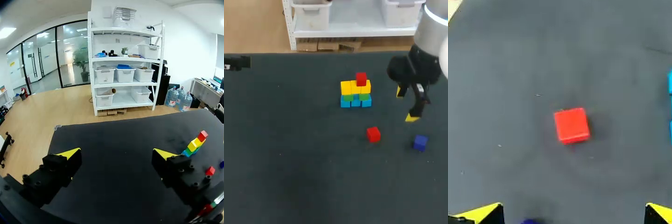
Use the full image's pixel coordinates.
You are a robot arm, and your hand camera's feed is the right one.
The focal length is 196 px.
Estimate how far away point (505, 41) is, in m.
0.246
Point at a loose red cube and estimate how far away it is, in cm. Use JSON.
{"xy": [573, 125], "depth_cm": 19.5}
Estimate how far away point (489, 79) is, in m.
0.235
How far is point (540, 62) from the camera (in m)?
0.240
